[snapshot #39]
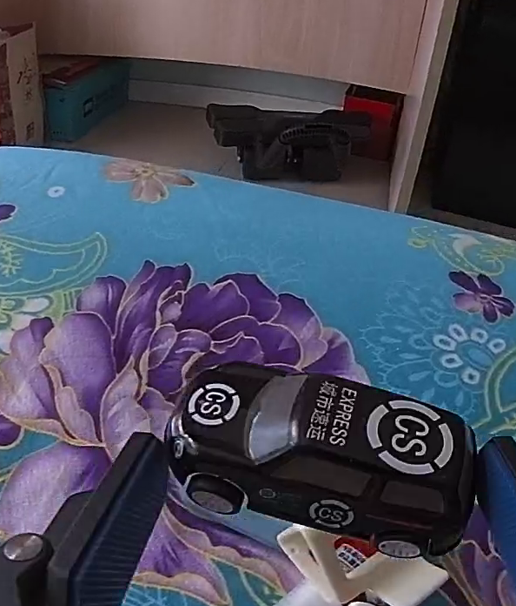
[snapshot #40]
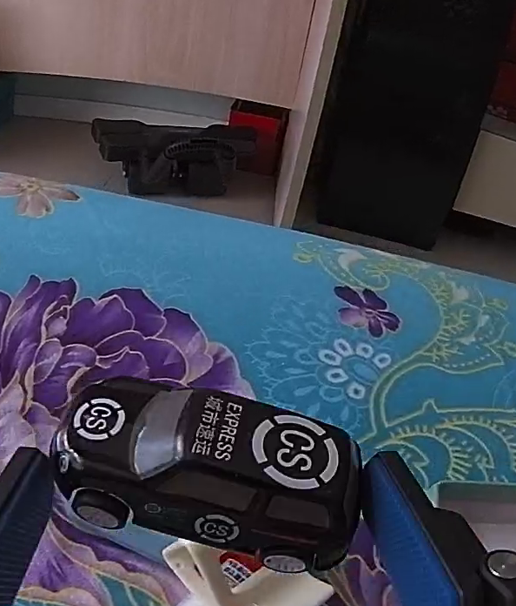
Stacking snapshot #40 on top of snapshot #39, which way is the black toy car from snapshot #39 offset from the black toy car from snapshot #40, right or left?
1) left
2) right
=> 2
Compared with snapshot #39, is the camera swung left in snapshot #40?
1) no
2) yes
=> 1
